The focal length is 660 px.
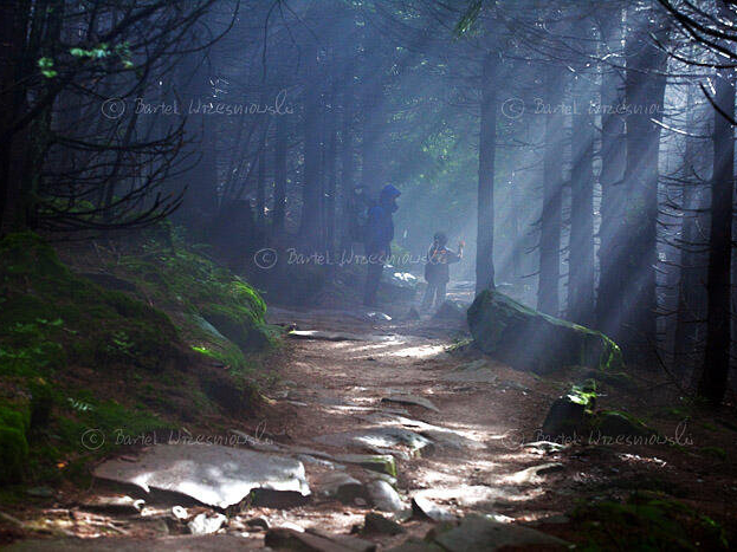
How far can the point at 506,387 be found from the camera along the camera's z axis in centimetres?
965

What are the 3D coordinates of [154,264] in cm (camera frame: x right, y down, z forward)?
(-354, -20, 1096)

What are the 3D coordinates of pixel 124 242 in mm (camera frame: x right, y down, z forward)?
(-4115, -559, 11199)

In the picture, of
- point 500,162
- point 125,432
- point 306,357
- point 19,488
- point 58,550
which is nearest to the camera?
point 58,550

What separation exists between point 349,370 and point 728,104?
6.49 m

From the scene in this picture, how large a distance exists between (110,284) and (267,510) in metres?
4.92

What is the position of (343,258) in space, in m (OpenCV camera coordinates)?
(-1.02, -0.73, 27.32)

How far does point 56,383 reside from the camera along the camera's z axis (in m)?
4.96

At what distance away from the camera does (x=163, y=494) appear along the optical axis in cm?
407

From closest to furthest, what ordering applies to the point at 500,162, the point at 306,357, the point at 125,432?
the point at 125,432 < the point at 306,357 < the point at 500,162

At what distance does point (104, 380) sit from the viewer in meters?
5.45

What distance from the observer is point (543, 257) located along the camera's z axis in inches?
816

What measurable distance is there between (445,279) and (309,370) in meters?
13.6

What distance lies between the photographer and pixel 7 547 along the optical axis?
3.00 meters

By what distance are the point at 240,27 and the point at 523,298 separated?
898 inches

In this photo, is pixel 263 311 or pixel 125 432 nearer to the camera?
pixel 125 432

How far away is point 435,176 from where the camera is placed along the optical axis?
32.9 m

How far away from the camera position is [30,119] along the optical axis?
564 cm

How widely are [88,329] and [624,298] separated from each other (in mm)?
9482

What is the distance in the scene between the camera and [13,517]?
3.39 metres

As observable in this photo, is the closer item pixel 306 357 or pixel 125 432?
pixel 125 432

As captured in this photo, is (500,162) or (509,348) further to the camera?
(500,162)

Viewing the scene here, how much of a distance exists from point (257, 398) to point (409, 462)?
1.76 metres
